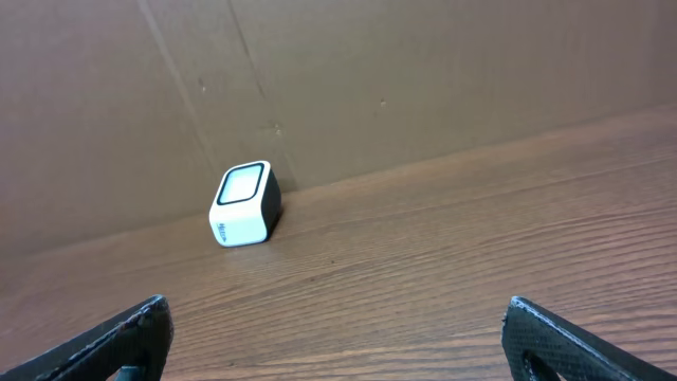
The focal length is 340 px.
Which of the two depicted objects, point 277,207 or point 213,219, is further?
point 277,207

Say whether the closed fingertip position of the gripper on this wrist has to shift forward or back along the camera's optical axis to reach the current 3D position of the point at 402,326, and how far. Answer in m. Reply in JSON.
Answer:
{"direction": "forward", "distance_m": 0.218}

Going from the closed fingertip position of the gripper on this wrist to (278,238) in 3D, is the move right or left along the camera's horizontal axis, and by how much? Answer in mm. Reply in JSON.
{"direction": "left", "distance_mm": 85}

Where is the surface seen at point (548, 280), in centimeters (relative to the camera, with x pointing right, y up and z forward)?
(19.4, -8.4, 31.0)

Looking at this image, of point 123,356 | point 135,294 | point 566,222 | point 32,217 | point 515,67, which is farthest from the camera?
point 32,217

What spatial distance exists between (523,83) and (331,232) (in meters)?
0.39

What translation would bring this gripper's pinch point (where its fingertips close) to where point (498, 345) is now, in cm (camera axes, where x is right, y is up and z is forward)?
(13.0, -9.0, 17.5)

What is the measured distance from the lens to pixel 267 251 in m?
0.49

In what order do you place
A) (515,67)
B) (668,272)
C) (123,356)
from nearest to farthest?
(123,356), (668,272), (515,67)

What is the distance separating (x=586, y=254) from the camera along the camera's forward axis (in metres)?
0.32

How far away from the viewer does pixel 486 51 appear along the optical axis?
0.54 meters

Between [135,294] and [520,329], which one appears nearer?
[520,329]

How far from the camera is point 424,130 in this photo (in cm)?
59.7

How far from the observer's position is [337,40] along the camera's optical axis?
54.9 cm

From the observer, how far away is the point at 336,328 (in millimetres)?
332

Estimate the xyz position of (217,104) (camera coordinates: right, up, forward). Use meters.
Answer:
(-0.211, 0.151, 0.613)

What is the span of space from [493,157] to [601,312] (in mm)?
322

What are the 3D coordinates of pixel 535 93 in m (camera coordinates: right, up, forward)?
(0.327, 0.155, 0.555)

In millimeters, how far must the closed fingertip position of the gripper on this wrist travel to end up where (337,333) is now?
254

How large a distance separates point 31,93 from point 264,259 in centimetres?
57.1

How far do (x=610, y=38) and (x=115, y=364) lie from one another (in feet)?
2.26

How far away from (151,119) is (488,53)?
59.7 cm

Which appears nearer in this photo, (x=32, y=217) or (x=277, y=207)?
(x=277, y=207)

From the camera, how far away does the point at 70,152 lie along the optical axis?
26.93 inches

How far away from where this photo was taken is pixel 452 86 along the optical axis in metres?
0.56

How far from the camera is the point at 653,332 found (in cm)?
24.5

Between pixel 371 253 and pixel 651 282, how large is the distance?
258mm
